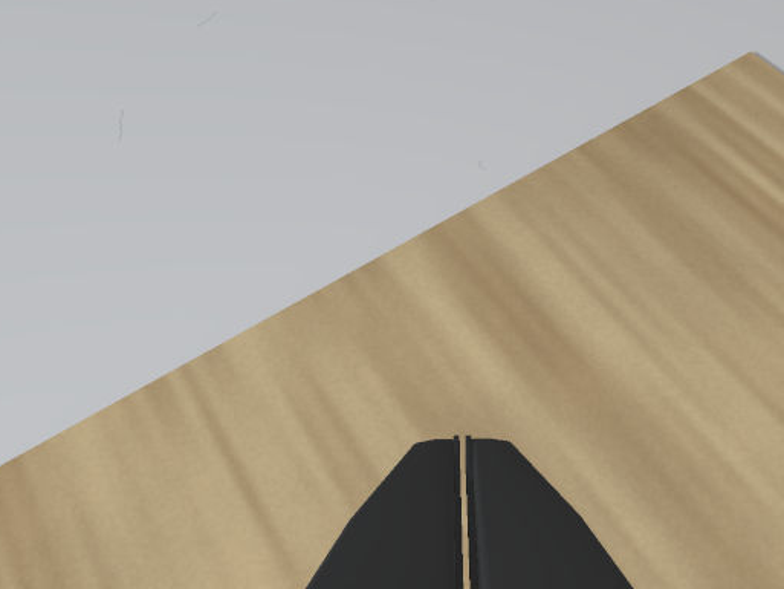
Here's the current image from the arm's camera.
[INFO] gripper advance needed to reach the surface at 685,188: 6.5 centimetres
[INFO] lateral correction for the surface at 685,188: right
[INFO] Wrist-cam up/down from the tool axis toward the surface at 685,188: up
